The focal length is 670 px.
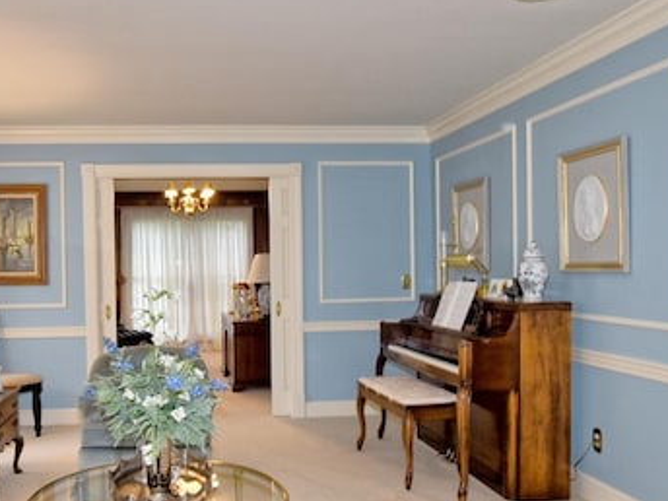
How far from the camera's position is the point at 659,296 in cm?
336

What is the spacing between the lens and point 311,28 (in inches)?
132

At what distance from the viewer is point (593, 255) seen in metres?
3.80

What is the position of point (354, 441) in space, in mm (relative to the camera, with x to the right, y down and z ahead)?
(134, 1406, 4952)

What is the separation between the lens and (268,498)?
8.13 feet

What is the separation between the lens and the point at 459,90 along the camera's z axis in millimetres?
4783

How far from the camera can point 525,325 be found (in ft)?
12.4

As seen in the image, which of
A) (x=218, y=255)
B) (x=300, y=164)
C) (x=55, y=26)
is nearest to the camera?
(x=55, y=26)

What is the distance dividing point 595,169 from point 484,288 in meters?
1.09

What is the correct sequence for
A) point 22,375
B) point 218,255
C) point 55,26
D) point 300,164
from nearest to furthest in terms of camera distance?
point 55,26
point 22,375
point 300,164
point 218,255

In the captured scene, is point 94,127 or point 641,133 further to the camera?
point 94,127

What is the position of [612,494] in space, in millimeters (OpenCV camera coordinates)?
(1396, 1251, 3647)

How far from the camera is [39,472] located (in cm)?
398

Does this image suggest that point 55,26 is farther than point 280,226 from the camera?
No

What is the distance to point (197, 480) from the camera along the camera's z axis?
2546 millimetres

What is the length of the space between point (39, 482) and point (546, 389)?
297cm

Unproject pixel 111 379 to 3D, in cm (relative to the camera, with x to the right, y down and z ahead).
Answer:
(-84, 49, 244)

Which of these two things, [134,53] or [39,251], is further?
[39,251]

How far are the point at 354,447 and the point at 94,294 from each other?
241cm

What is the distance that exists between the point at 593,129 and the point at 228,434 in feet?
10.7

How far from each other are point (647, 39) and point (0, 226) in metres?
4.54

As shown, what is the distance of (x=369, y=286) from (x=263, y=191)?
4.10 metres

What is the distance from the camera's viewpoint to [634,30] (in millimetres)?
3497
